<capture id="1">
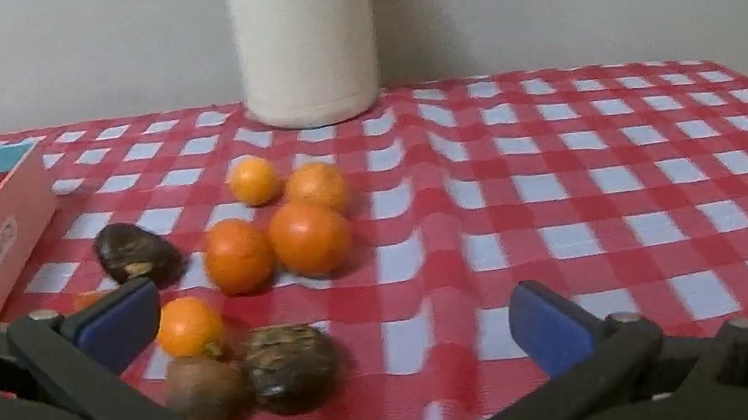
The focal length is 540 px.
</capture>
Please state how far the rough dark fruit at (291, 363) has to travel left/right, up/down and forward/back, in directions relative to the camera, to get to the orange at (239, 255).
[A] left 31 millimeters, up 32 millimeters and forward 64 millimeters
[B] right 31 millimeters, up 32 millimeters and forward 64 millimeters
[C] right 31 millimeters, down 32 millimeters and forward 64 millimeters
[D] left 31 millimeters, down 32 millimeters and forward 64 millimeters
A

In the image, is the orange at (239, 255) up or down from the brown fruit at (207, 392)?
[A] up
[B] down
A

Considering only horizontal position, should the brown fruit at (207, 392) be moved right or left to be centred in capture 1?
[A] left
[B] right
B

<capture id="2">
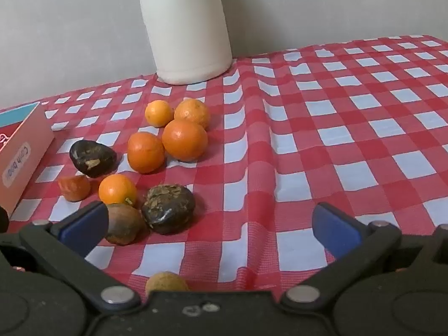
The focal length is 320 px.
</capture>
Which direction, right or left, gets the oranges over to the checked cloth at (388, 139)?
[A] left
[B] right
B

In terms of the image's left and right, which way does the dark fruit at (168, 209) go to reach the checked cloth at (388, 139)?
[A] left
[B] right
B

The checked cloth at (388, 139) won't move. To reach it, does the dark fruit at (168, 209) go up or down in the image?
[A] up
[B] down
A

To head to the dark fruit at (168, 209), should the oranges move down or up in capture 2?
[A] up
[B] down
B

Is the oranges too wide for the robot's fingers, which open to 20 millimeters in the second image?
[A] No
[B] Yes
B

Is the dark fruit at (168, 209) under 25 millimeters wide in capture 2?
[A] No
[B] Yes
A

